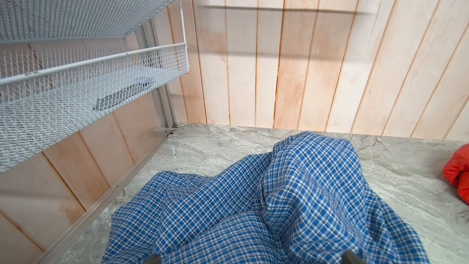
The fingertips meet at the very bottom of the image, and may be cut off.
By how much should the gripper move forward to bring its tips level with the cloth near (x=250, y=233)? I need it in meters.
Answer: 0.060
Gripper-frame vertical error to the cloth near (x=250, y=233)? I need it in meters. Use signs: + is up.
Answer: -0.045
